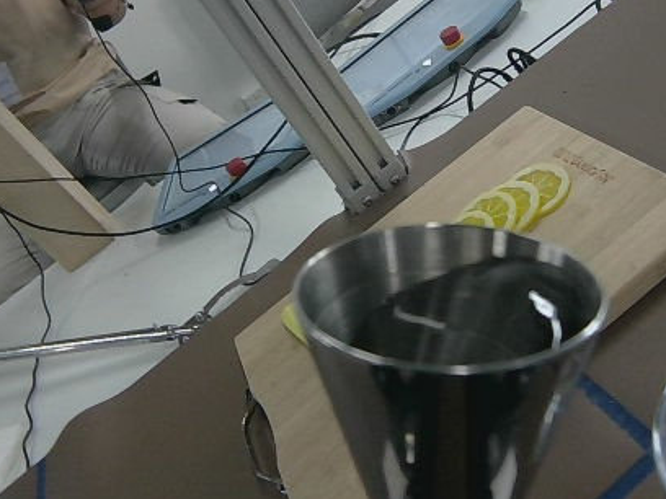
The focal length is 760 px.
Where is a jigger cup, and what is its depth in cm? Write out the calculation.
Position in the image: (435, 416)
Endpoints: (322, 379), (577, 379)
Size in pixels = 577 - 322 = 255 px
True size ≈ 6.3 cm
Distance from the camera = focal length × true size / size in pixels = 760 × 6.3 / 255 = 18.8 cm
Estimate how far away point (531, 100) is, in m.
0.71
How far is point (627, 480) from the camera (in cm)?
38.8
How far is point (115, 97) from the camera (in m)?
1.56
